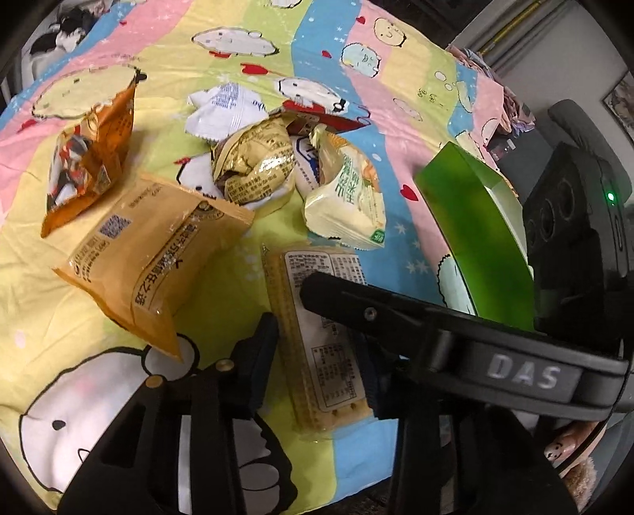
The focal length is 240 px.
Give a pixel on a green box, and its distance along the optical axis in centimeters.
Answer: (x=476, y=238), 21 cm
At what distance from the camera does the spot at (x=393, y=324) appear, in centimeters? Round it.
Answer: 7 cm
Is the spot at (x=296, y=370) more remote from the camera than the spot at (x=508, y=223)? Write 1 for yes and 0 for no.
Answer: 0
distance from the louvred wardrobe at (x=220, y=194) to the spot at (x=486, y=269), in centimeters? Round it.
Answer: There isn't a louvred wardrobe in this view.
Can the camera see the orange bag right now? Write 1 for yes and 0 for no.
Answer: 1
